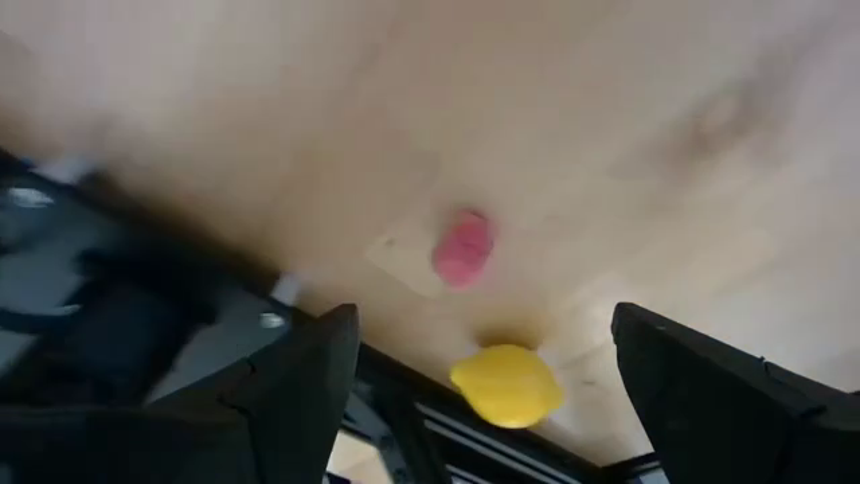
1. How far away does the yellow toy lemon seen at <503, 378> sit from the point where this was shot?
about 0.227 metres
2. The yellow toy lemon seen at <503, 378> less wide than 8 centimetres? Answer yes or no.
yes
